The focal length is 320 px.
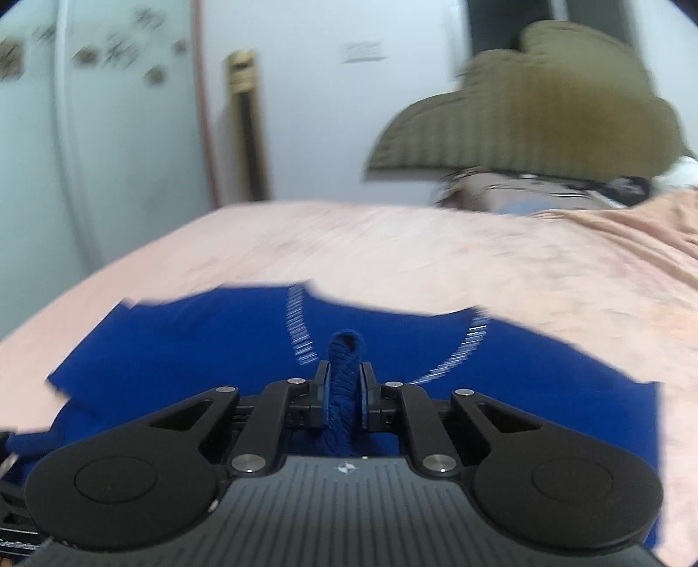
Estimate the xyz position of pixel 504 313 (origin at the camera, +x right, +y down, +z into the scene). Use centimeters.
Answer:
(15.2, 2.0, 28.7)

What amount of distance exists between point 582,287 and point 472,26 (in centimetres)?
138.1

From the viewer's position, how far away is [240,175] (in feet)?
3.811

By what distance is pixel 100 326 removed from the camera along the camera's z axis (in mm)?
285

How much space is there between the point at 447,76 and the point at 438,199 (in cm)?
55.5

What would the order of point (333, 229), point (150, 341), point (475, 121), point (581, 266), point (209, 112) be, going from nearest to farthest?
point (150, 341) < point (581, 266) < point (333, 229) < point (475, 121) < point (209, 112)

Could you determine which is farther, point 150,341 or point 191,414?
point 150,341

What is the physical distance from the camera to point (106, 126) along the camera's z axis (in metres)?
0.729

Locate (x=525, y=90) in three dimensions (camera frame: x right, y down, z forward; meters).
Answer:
(0.745, -0.845, 1.006)

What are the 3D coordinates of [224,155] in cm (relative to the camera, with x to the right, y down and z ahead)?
(-58.7, -66.0, 138.1)

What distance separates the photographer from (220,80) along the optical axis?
1.201 meters

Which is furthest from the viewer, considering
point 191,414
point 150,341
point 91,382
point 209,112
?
point 209,112

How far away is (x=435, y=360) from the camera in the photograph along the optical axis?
0.241m

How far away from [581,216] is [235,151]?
3.814 feet

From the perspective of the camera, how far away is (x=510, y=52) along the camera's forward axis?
0.943 meters

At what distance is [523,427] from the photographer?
0.068 metres

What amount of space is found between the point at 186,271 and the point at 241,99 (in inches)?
36.34

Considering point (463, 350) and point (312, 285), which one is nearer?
point (463, 350)

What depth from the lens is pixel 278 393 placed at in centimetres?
8.8

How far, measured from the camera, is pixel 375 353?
0.254 meters

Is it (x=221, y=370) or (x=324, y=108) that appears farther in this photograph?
(x=324, y=108)

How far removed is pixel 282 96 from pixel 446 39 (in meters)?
0.764

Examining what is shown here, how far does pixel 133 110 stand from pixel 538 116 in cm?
159.4
